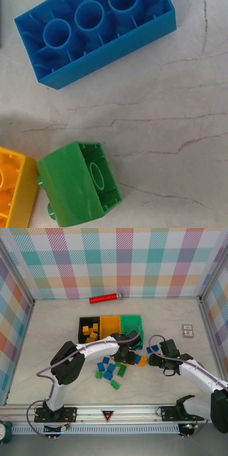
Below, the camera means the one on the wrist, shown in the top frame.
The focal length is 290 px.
(1) Could a parallel gripper set to 5 cm close around the small green brick @ (80, 182)? Yes or no?
Solution: Yes.
(2) Camera distance of the upturned long blue brick @ (96, 27)? [centimeters]
Solution: 11.7 cm.
